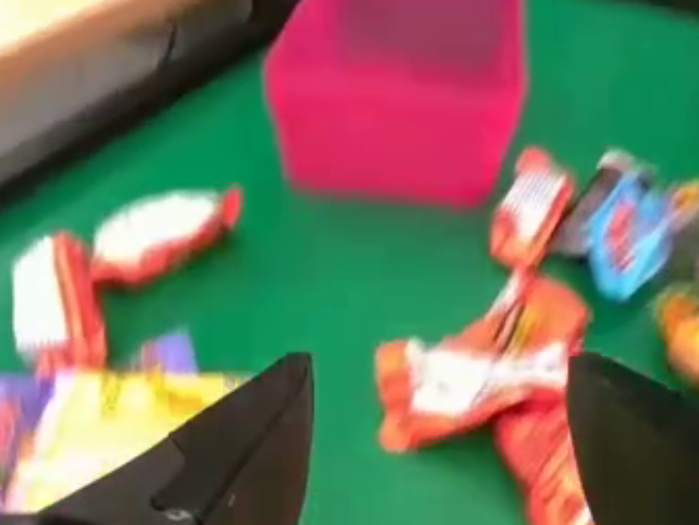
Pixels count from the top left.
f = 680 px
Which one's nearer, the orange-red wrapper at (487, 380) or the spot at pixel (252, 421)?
That would be the spot at pixel (252, 421).
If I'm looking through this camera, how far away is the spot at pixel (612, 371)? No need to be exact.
About 9 centimeters from the camera.
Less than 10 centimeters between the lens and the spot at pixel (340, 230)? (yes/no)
no
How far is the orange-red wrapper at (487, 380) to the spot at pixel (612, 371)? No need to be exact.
Straight line: 15 centimeters.
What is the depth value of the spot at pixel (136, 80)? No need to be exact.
About 42 centimeters.
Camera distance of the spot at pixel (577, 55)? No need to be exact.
Estimated at 49 centimeters.
